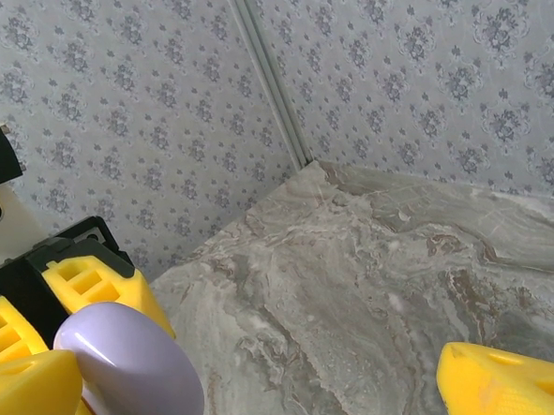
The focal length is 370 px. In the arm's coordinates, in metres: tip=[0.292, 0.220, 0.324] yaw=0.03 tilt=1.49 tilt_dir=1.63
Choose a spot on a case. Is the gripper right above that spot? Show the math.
Case: at (132, 379)
Spot straight below the gripper: below the image
Error right in the image ≈ -0.028 m
Error up in the image ≈ -0.005 m (as if seen from straight overhead; perspective puts the point's pixel above the landing spot)
Image right, in the arm's axes = (cos(yaw), sin(yaw)) = (cos(0.03), sin(0.03)) = (1.000, 0.030)
Image up, in the arm's axes = (-sin(yaw), cos(yaw)) = (-0.030, 1.000)
Move = error right × image right + error up × image up = -0.028 × (1.000, 0.030) + (-0.005) × (-0.030, 1.000) = (-0.028, -0.006) m
New position = tip + move = (0.292, 0.220) + (-0.028, -0.006) = (0.264, 0.214) m
Distance to move = √((-0.028)² + (-0.006)²) = 0.029 m
Lined up (within 0.02 m)? 0.029 ≥ 0.02, so no
